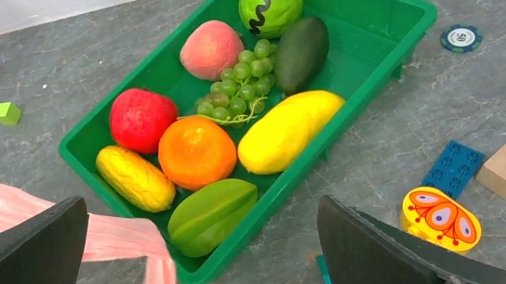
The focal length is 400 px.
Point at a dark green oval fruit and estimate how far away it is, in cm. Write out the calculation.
Location: (300, 52)
Endpoints: (277, 49), (325, 62)
Size in pixels = √((325 − 277)² + (62 − 49)²) = 50 px
Physical size ≈ 5.4 cm
Depth = focal length × physical size ÷ size in pixels = 400 × 5.4 ÷ 50 = 43.2 cm
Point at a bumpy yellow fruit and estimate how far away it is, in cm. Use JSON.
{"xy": [135, 177], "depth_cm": 42.3}
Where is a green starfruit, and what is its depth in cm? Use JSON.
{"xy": [211, 214], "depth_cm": 37.6}
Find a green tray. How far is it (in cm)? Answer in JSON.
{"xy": [371, 3], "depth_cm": 44.5}
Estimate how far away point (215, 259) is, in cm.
34.4
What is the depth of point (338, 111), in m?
0.375
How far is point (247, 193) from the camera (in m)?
0.386
